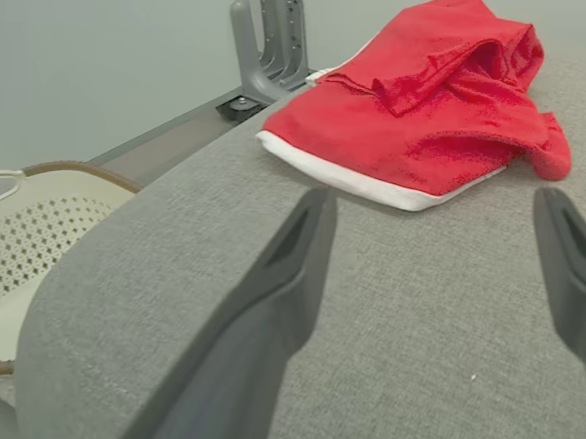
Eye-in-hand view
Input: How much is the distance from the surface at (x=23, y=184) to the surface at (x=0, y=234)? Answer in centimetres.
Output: 6.7 cm
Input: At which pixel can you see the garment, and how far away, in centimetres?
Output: (x=431, y=101), 31.6 cm
